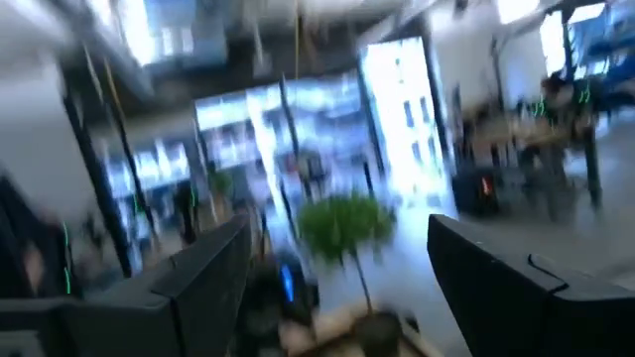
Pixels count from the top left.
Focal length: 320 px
**If I'm looking through this camera, how far away is the surface at [275, 90] in feet?**
11.8 ft.

**Which is the more faraway one, the surface at [68, 93] or the surface at [481, 239]?**
The surface at [68, 93].

**is the surface at [530, 45] more distant from the lens than the surface at [93, 195]
Reply YES or NO.**
YES.

**Camera distance of the surface at [89, 114] in feet?**
9.5 ft.

**Find the distance between the surface at [95, 137] and the camera. Use feet.**
9.6 ft.

